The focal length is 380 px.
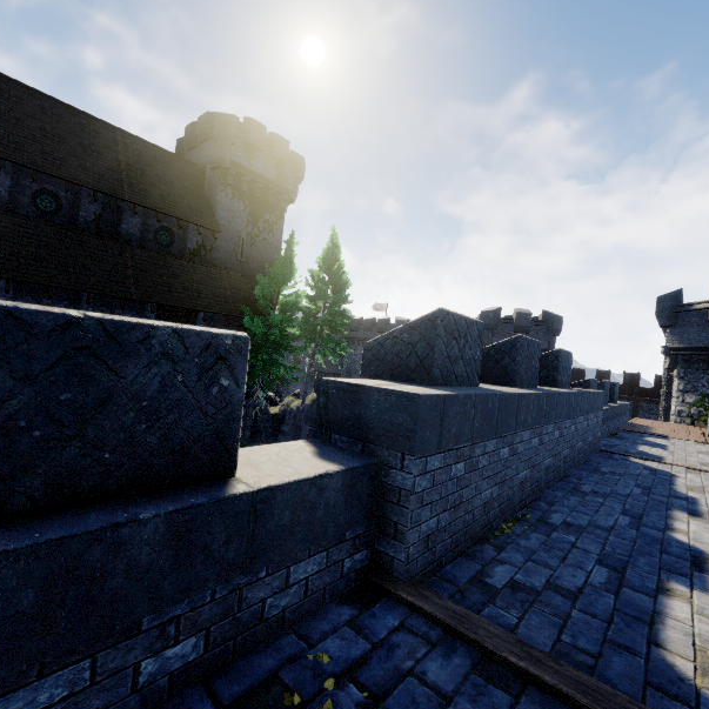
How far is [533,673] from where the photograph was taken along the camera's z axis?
7.78 feet

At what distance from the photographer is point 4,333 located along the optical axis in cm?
170

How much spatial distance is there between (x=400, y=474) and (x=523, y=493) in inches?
129

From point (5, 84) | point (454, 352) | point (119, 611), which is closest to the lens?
point (119, 611)

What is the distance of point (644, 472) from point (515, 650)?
26.9 ft

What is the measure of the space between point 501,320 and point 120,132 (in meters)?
32.3

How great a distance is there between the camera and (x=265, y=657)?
2.40 m

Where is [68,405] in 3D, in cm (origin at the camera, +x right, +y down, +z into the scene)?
(-140, 25, 189)

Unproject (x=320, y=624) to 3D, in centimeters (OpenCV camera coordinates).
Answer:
(-24, 196, 275)

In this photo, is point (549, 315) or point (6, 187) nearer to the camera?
point (6, 187)

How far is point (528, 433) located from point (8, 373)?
5.72m

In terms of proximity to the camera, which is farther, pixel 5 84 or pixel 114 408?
pixel 5 84

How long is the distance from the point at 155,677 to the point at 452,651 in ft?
6.03

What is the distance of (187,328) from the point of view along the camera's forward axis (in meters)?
2.31

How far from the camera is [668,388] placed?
78.7 feet

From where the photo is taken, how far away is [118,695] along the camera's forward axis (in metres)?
1.90

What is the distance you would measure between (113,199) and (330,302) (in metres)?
14.8

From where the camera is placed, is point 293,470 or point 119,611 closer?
point 119,611

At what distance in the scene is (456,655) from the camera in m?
2.55

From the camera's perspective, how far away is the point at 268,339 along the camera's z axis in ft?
80.1

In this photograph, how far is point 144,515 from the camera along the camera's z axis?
1937 mm

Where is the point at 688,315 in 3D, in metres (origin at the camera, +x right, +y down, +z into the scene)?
(19.45, -2.26, 21.39)

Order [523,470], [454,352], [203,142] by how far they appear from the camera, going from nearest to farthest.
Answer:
[454,352]
[523,470]
[203,142]
